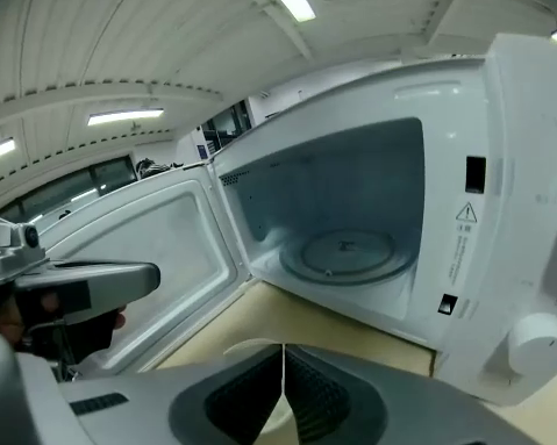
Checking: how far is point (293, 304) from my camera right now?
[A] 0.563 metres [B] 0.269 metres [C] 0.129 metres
[B]

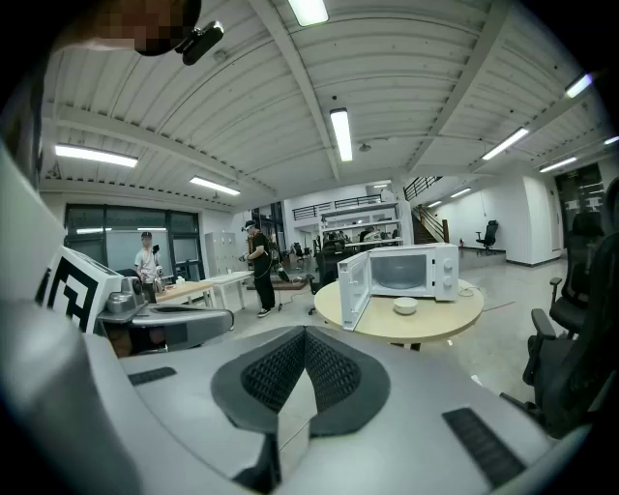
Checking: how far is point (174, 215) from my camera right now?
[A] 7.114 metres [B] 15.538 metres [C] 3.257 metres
[C]

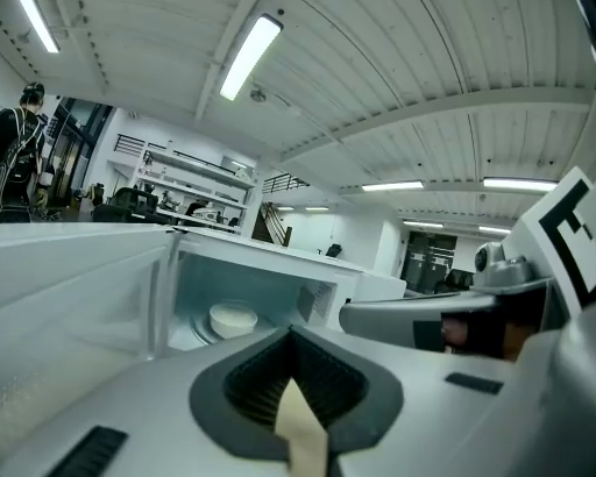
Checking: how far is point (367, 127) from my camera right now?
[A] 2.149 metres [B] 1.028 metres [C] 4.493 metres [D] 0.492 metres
[A]

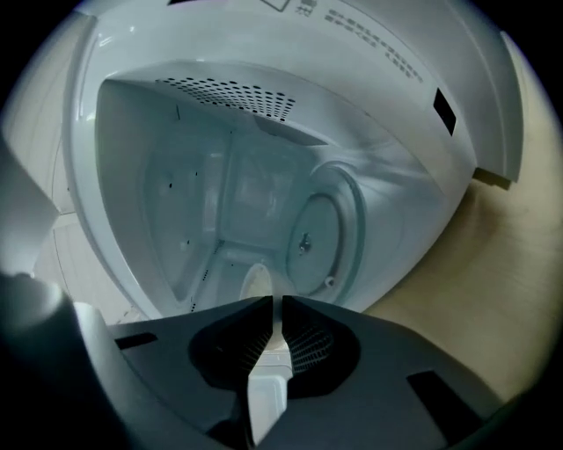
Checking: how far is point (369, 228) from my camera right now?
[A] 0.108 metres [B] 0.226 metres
[A]

